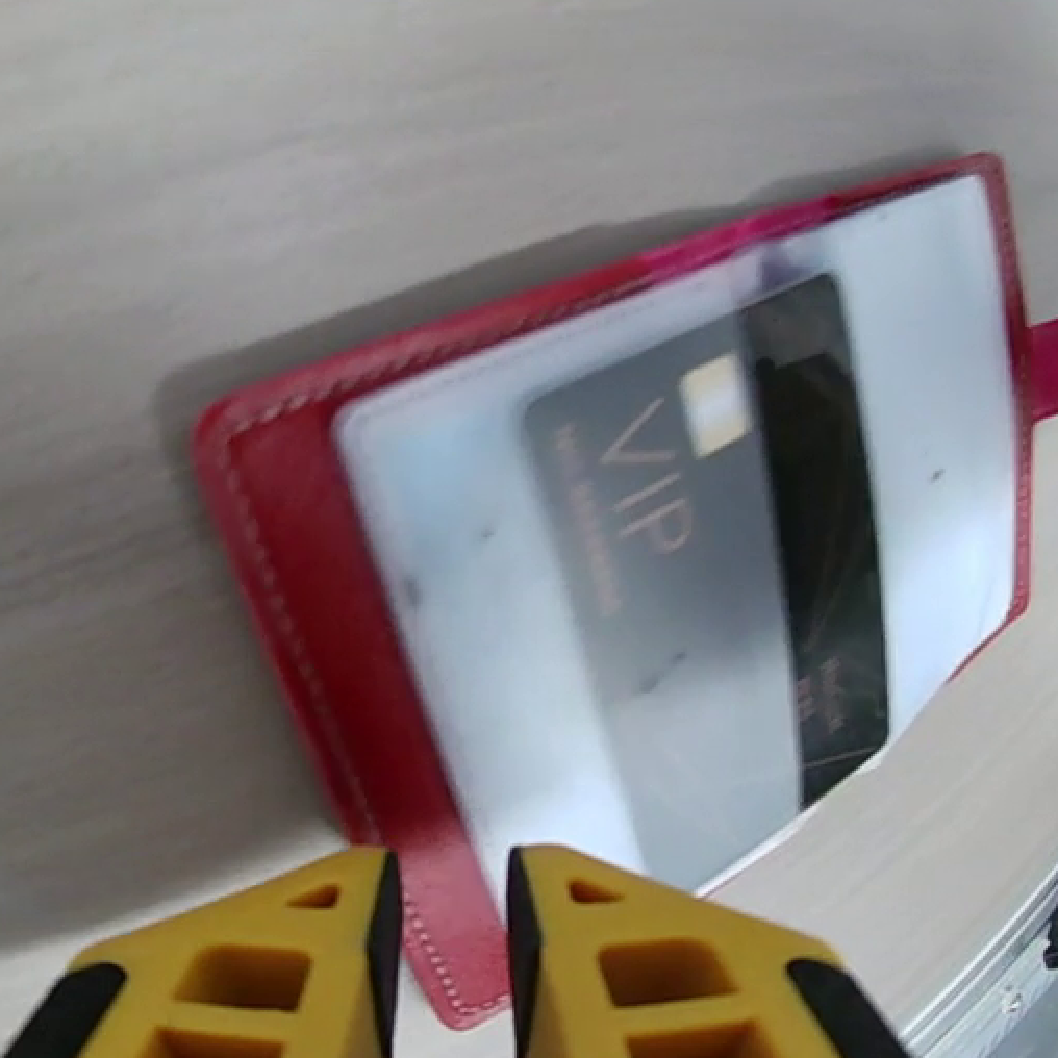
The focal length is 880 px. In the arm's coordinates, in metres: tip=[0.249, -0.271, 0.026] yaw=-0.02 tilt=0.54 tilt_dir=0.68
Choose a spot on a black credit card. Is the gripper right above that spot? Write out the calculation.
Black credit card: pixel (700, 465)
Spot straight below the gripper: (378, 828)
Gap right in the image ≈ 0.041 m
Gap up in the image ≈ 0.047 m
Image right, in the arm's axes = (cos(yaw), sin(yaw)) = (cos(-0.02), sin(-0.02)) = (1.000, -0.020)
Image up, in the arm's axes = (-sin(yaw), cos(yaw)) = (0.020, 1.000)
Move = gap right * image right + gap up * image up = 0.041 * (1.000, -0.020) + 0.047 * (0.020, 1.000) = (0.042, 0.046) m
New position = tip + move = (0.249, -0.271) + (0.042, 0.046) = (0.291, -0.225) m
Length of the move = sqrt(0.042^2 + 0.046^2) = 0.062 m
Lined up (within 0.02 m)? 0.062 >= 0.02, so no
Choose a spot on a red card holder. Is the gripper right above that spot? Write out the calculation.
Red card holder: pixel (267, 461)
Spot straight below the gripper: (378, 828)
Gap right in the image ≈ -0.014 m
Gap up in the image ≈ 0.049 m
Image right, in the arm's axes = (cos(yaw), sin(yaw)) = (cos(-0.02), sin(-0.02)) = (1.000, -0.020)
Image up, in the arm's axes = (-sin(yaw), cos(yaw)) = (0.020, 1.000)
Move = gap right * image right + gap up * image up = -0.014 * (1.000, -0.020) + 0.049 * (0.020, 1.000) = (-0.013, 0.049) m
New position = tip + move = (0.249, -0.271) + (-0.013, 0.049) = (0.236, -0.222) m
Length of the move = sqrt((-0.013)^2 + 0.049^2) = 0.051 m
Lined up (within 0.02 m)? 0.051 >= 0.02, so no
